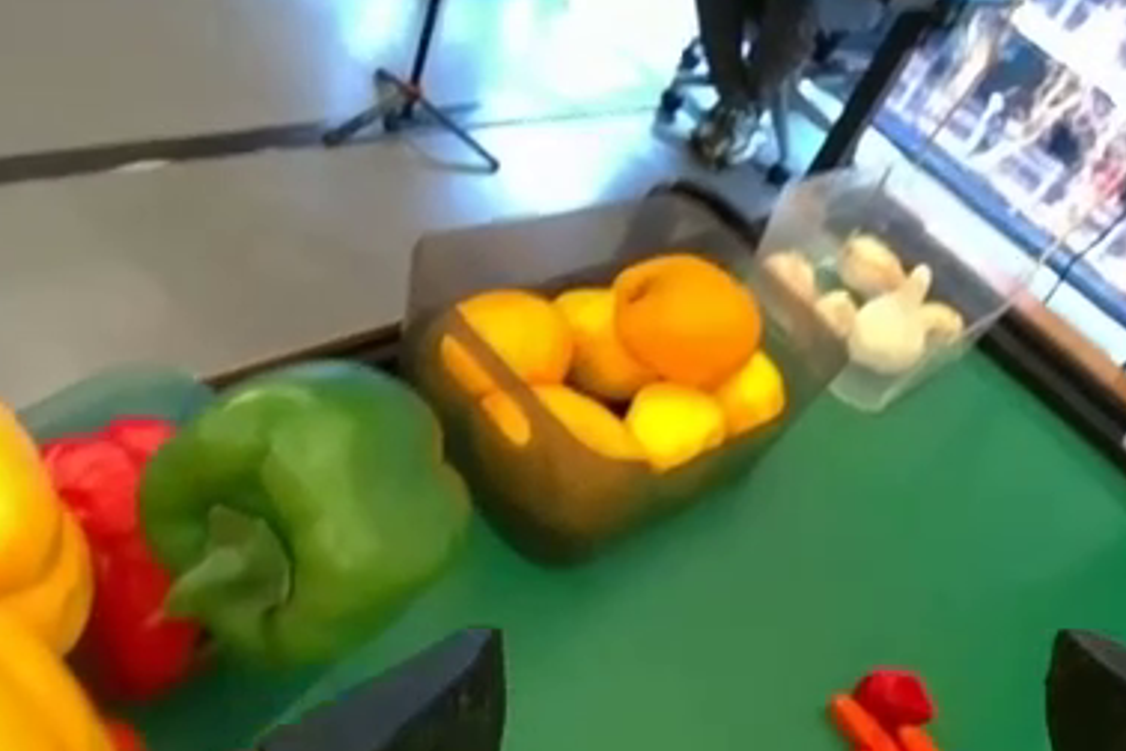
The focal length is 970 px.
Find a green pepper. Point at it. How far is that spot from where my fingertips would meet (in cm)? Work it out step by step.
Where the fingertips would meet: at (780, 676), depth ≈ 11.0 cm
Green pepper: at (302, 487), depth ≈ 23.2 cm
Ahead = object depth − fingertip depth = 23.2 − 11.0 = 12.2 cm
Right of the fingertips ≈ -10.4 cm
Down from the fingertips ≈ -2.4 cm
Total distance = √(ahead² + right² + down²) = √(12.2² + (-10.4)² + (-2.4)²) = 16.2 cm
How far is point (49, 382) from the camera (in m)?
1.322
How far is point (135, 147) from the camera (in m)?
1.686
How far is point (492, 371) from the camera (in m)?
0.376
